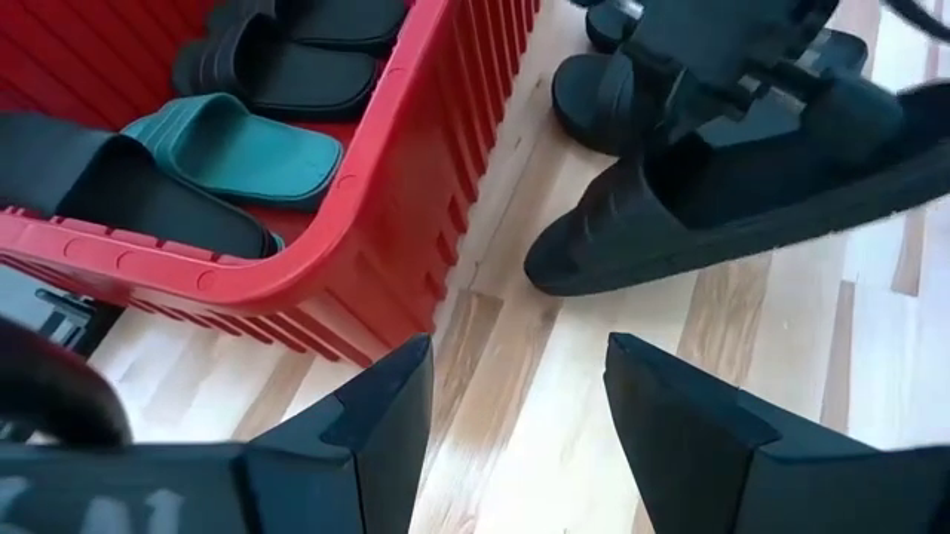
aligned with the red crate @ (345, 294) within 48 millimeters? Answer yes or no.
No.
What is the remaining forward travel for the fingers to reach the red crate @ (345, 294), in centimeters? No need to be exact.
14 centimeters.
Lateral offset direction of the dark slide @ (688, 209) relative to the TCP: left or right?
Right.
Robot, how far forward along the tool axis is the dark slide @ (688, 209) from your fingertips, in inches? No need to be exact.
7 inches.
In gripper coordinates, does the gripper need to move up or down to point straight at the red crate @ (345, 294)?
Down.
